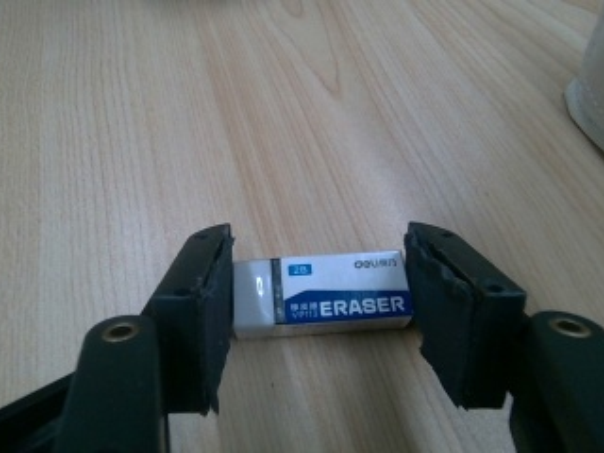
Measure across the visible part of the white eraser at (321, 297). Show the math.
Physical size ~ 1.9 cm
Endpoints: (319, 255), (324, 332)
Size in pixels = sqrt((324 - 319)**2 + (332 - 255)**2) = 77 px
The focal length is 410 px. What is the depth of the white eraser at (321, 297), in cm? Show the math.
Depth = focal length * physical size / size in pixels = 410 * 1.9 / 77 = 10.1 cm
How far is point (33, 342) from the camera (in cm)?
10.3
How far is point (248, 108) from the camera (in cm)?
14.6
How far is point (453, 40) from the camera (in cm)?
16.5
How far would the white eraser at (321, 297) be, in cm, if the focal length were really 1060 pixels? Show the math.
Depth = focal length * physical size / size in pixels = 1060 * 1.9 / 77 = 26.2 cm
